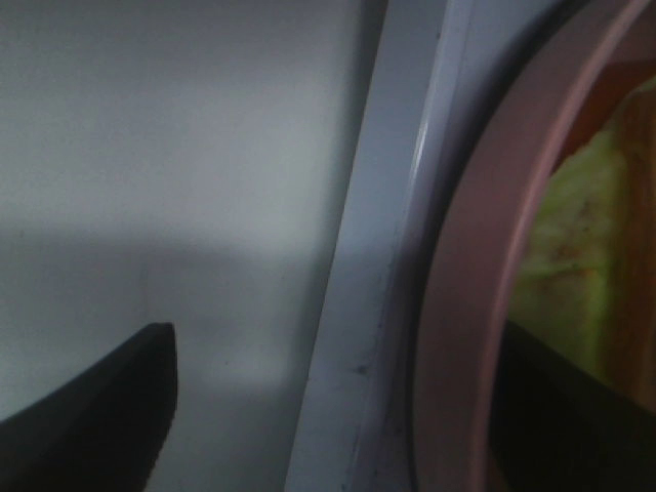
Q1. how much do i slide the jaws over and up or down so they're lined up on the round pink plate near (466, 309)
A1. right by 1.0 inches; up by 1.0 inches

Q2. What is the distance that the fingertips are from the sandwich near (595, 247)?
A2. 2.6 inches

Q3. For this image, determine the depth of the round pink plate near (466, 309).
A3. 3.7 inches

